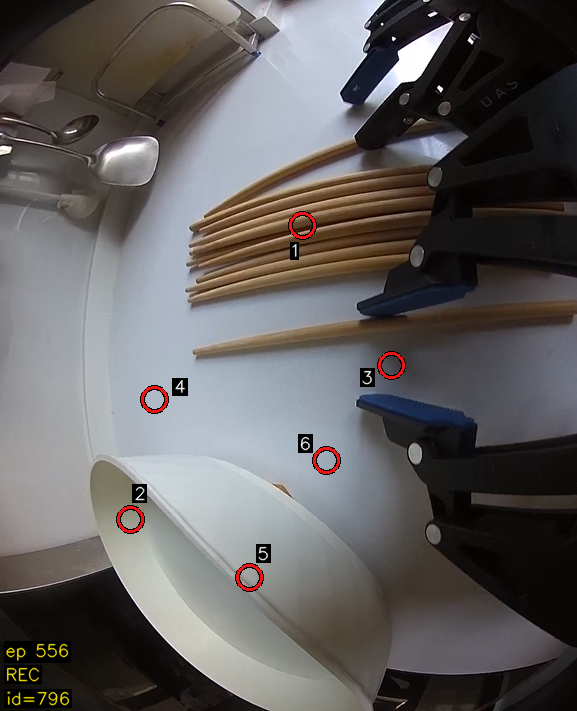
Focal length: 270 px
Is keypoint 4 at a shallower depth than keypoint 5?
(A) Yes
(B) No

B

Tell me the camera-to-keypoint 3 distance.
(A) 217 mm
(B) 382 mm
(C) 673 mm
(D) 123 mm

D

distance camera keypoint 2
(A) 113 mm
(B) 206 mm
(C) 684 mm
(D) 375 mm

B

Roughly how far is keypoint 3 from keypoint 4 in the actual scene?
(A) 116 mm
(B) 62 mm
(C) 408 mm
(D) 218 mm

D

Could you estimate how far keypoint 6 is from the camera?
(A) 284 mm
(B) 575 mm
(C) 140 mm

C

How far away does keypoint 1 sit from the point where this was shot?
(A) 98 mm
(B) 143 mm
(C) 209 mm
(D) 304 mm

B

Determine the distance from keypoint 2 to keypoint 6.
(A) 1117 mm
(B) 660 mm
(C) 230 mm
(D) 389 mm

C

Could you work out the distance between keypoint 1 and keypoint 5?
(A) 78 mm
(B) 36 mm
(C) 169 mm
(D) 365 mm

C

